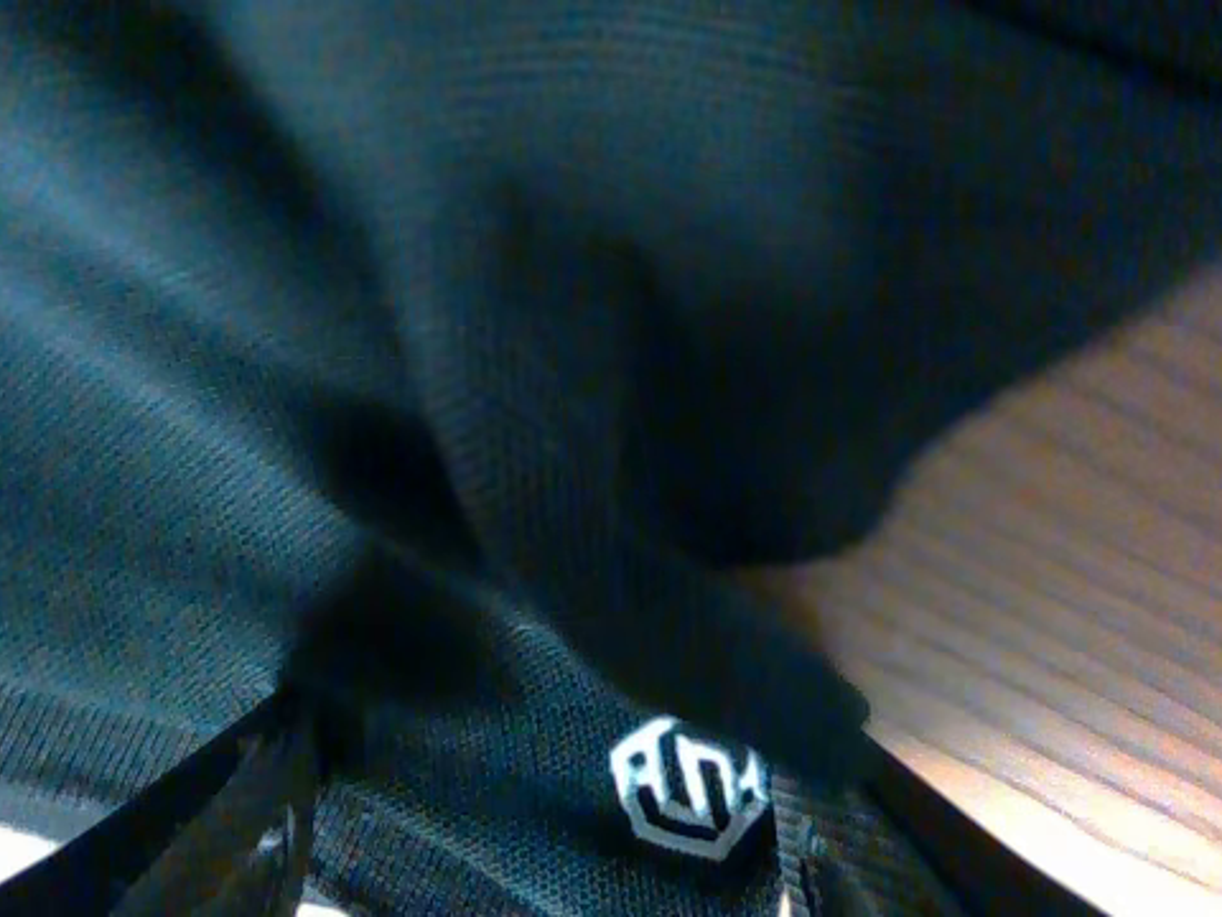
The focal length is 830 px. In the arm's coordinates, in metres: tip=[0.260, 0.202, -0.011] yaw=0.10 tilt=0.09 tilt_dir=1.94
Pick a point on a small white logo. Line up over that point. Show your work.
Small white logo: pixel (678, 783)
Going straight down, the gripper lands at: (548, 758)
Gap right in the picture ≈ 0.015 m
Gap up in the picture ≈ -0.001 m
Picture right, in the arm's axes = (cos(yaw), sin(yaw)) = (cos(0.10), sin(0.10)) = (0.995, 0.100)
Picture up, in the arm's axes = (-sin(yaw), cos(yaw)) = (-0.100, 0.995)
Move = gap right × picture right + gap up × picture up = 0.015 × (0.995, 0.100) + (-0.001) × (-0.100, 0.995) = (0.015, 0.001) m
Target = tip + move = (0.260, 0.202) + (0.015, 0.001) = (0.275, 0.203) m
Distance to move = √(0.015² + 0.001²) = 0.015 m
Lined up before the move (within 0.02 m)? 0.015 < 0.02, so yes
